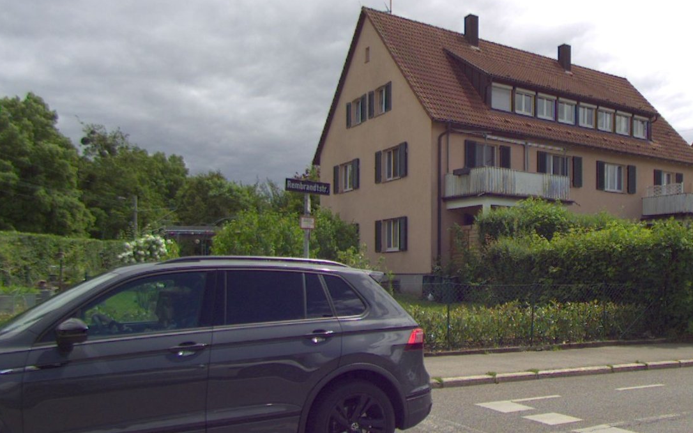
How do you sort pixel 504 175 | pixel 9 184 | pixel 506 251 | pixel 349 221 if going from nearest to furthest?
pixel 506 251 → pixel 504 175 → pixel 349 221 → pixel 9 184

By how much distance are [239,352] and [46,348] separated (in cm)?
116

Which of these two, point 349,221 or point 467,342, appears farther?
point 349,221

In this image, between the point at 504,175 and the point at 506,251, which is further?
the point at 504,175

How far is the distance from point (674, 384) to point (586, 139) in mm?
20783

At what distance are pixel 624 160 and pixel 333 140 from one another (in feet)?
46.3

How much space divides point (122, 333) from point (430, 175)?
20.2m

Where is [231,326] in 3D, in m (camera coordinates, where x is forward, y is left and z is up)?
(4.64, 0.81, -0.76)

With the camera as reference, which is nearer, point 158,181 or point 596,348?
point 596,348

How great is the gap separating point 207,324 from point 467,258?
17.4 metres

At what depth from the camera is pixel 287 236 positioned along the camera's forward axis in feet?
59.0

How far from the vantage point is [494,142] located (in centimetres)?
2538

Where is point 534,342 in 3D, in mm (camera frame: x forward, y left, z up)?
(12534, -3907, -2505)

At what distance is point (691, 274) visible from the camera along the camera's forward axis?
1389 centimetres

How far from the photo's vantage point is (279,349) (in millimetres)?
4644

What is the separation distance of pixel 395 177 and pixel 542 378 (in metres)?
17.2

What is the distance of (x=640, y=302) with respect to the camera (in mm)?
14699

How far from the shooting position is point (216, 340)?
177 inches

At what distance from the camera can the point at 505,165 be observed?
22276 millimetres

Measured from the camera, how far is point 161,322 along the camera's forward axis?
4844 mm

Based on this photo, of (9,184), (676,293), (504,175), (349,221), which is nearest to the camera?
(676,293)

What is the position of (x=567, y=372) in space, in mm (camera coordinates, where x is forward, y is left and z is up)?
(9729, -3595, -2438)

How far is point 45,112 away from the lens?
236ft
